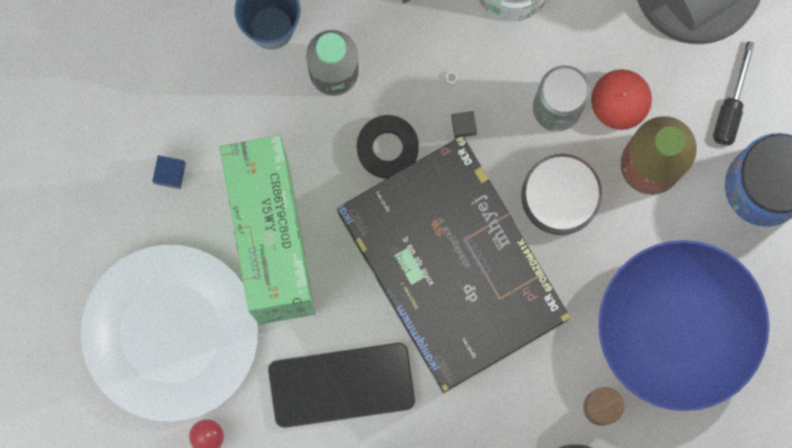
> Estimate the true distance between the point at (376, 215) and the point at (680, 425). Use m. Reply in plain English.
A string stretched from the point at (376, 215) to the point at (680, 425) would measure 0.40 m.
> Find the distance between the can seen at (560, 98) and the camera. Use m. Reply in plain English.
The image puts the can seen at (560, 98) at a depth of 2.85 m.
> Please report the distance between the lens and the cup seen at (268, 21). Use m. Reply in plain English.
The range from the camera to the cup seen at (268, 21) is 2.99 m.
